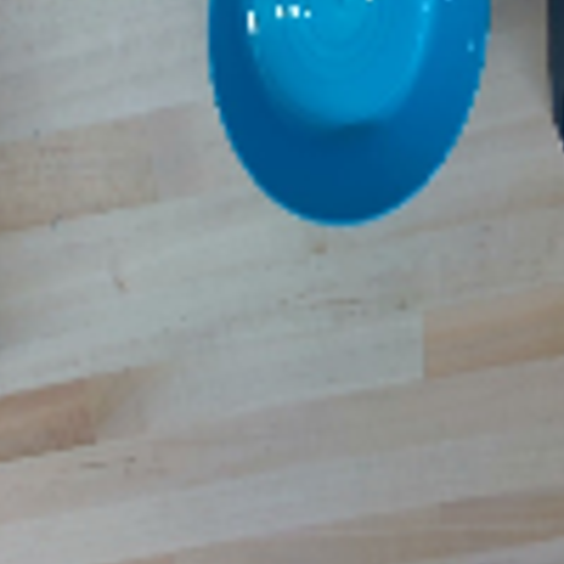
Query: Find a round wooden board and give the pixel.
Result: Can't see any round wooden board
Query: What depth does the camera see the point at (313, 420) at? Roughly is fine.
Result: 15 inches
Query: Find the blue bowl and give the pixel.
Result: (352, 53)
